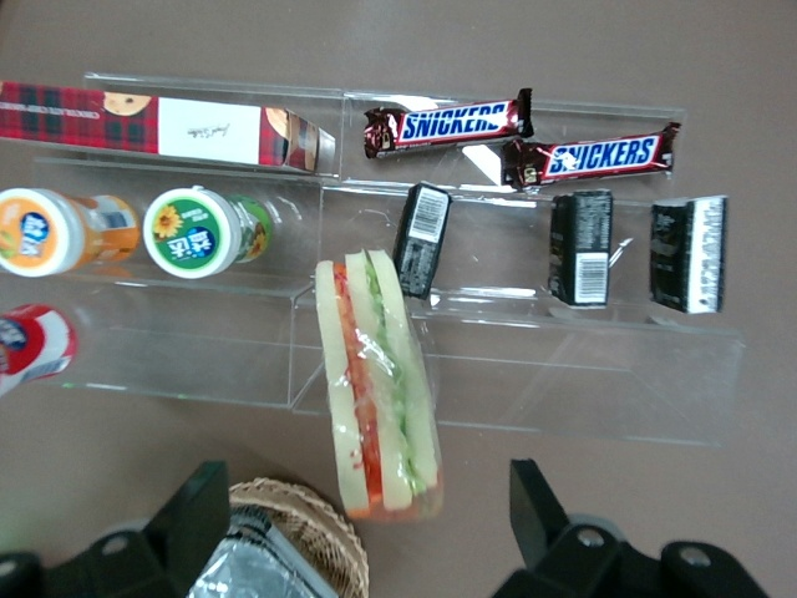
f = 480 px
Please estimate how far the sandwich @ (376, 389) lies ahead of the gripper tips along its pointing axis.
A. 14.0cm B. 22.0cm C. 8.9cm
C
